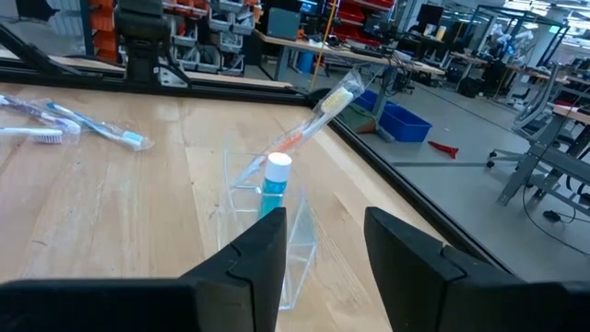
Reading the photo row by row from the bottom, which of the station at x=300, y=234 or the blue tube at x=275, y=184 would you reach first? the station
If y grows downward from the top of the photo, does the station at x=300, y=234 have a bigger y than the wrapped brush at x=317, y=116? yes
